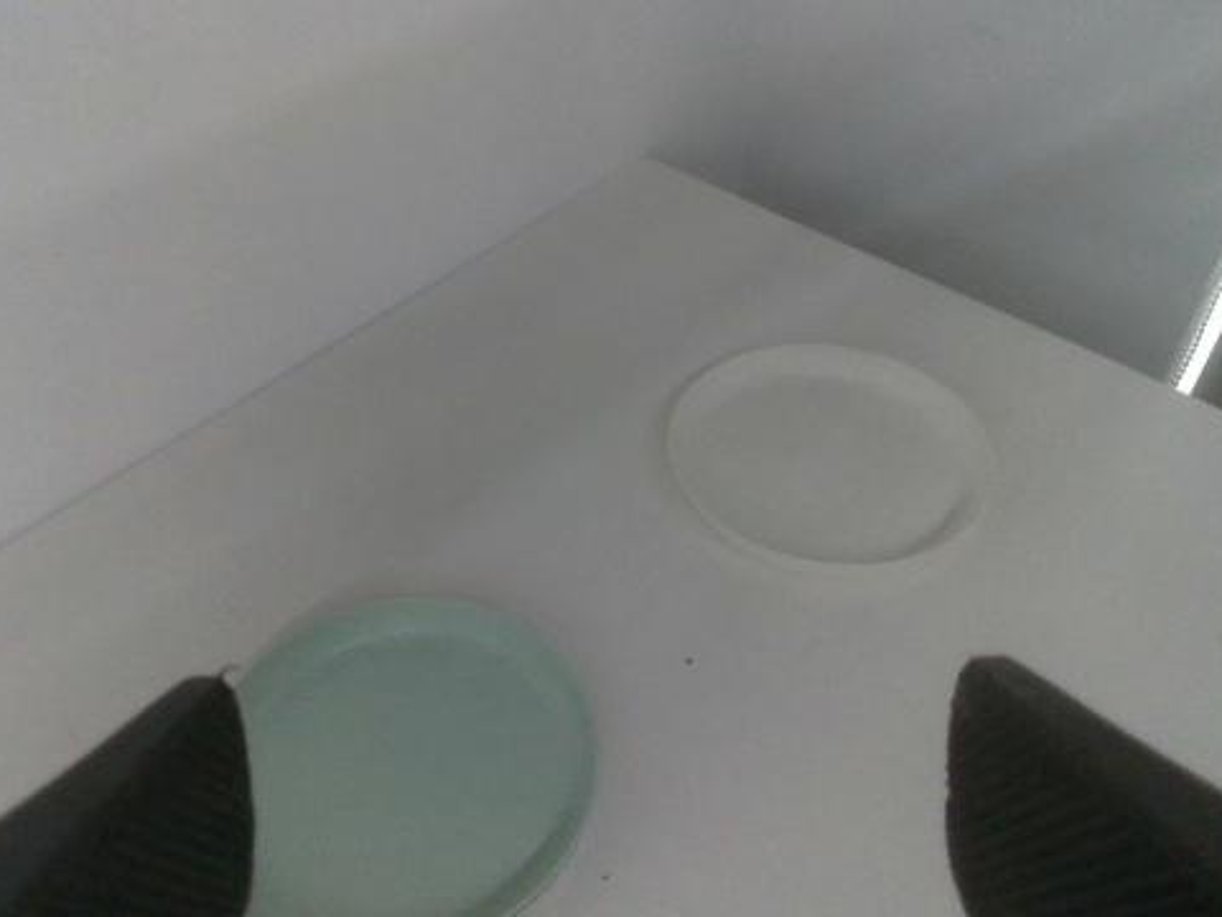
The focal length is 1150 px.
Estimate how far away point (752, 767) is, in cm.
55.9
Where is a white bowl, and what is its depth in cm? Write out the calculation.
Pixel: (828, 457)
Edges: (668, 454), (989, 454)
Apparent span = 989 - 668 = 321 px
Physical span ~ 18.7 cm
Distance from the camera = focal length * physical span / apparent span = 1150 * 18.7 / 321 = 67.0 cm
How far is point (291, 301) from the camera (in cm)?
75.7
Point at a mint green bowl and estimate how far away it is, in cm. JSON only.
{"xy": [411, 760], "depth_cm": 58.2}
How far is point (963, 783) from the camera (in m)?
0.115
